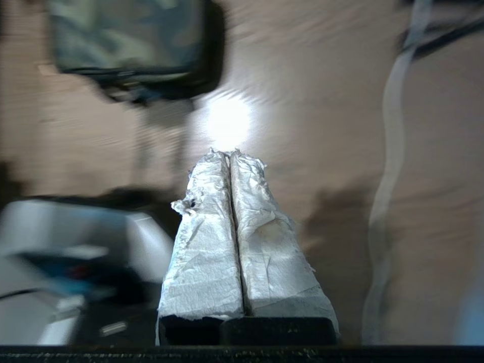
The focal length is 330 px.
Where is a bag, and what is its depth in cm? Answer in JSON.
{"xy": [128, 35], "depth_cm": 60.4}
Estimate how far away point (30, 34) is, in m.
0.83
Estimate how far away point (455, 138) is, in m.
0.66
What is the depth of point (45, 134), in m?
0.85
